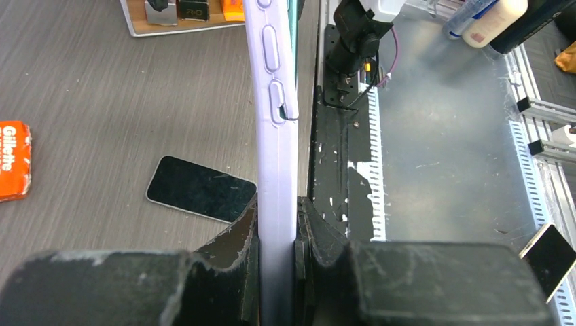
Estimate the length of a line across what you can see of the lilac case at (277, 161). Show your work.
True size ~ 1.1 cm
Edges: (257, 163), (296, 161)
Size in the image = sqrt((296 - 257)**2 + (163 - 161)**2) = 39 px
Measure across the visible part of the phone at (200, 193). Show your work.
True size ~ 6.8 cm
Edges: (195, 212), (208, 168)
Size in the image = sqrt((208 - 195)**2 + (212 - 168)**2) = 46 px
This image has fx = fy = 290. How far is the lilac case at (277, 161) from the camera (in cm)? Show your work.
Distance = focal length * true size / size in the image = 290 * 1.1 / 39 = 8.2 cm
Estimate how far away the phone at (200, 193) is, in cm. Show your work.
Distance = focal length * true size / size in the image = 290 * 6.8 / 46 = 42.9 cm
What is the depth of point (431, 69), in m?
0.660
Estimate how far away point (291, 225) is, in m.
0.088
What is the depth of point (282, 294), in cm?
8.9
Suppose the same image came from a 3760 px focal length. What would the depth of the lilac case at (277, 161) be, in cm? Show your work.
Distance = focal length * true size / size in the image = 3760 * 1.1 / 39 = 106.1 cm
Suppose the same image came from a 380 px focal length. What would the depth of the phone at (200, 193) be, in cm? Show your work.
Distance = focal length * true size / size in the image = 380 * 6.8 / 46 = 56.2 cm
